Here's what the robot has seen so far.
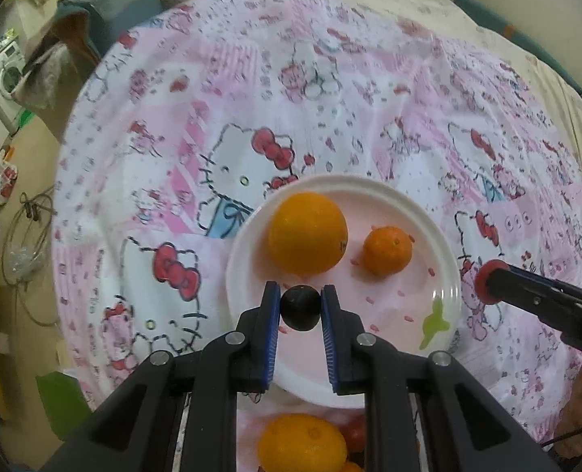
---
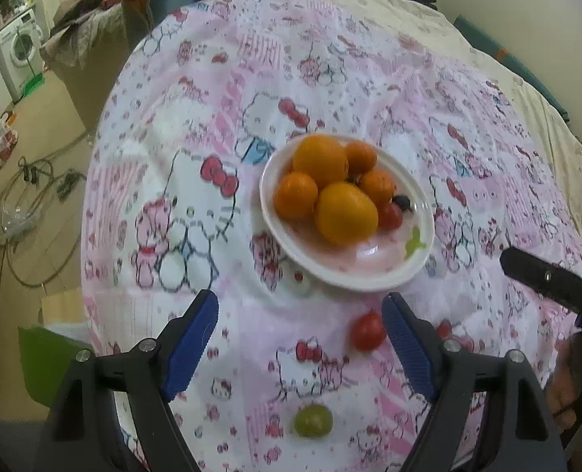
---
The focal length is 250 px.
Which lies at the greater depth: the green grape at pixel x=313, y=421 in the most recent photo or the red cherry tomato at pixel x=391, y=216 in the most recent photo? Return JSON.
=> {"answer": "red cherry tomato"}
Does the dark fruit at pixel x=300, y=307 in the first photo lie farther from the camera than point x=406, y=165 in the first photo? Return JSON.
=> {"answer": false}
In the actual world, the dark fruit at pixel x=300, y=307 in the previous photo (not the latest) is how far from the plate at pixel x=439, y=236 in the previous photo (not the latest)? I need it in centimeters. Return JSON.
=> {"answer_cm": 16.7}
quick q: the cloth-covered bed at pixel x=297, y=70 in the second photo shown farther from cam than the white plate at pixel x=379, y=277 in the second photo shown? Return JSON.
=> {"answer": true}
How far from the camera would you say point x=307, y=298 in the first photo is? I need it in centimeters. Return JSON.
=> {"answer_cm": 11.5}
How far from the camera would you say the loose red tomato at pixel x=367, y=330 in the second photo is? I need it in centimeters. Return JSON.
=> {"answer_cm": 19.5}
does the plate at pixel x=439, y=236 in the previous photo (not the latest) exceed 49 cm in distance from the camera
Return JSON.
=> {"answer": false}
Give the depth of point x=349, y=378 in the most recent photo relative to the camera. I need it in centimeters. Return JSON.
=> {"answer_cm": 19.1}
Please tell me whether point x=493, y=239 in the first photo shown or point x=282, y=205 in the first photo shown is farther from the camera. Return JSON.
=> {"answer": "point x=493, y=239 in the first photo shown"}
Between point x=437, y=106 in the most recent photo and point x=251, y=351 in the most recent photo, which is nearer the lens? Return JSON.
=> {"answer": "point x=251, y=351 in the most recent photo"}
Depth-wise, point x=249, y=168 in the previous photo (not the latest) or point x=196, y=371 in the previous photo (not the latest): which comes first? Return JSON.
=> {"answer": "point x=196, y=371 in the previous photo (not the latest)"}
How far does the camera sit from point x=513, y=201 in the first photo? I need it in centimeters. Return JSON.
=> {"answer_cm": 24.1}
